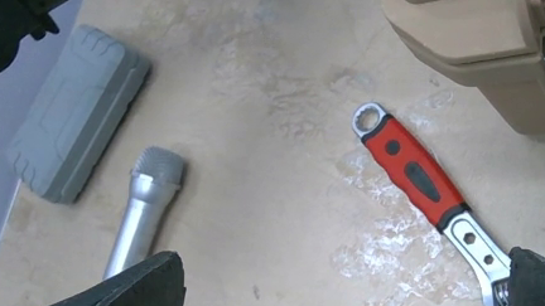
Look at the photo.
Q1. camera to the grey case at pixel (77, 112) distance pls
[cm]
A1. 61.4 cm.

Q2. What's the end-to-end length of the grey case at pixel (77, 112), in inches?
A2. 7.7 in.

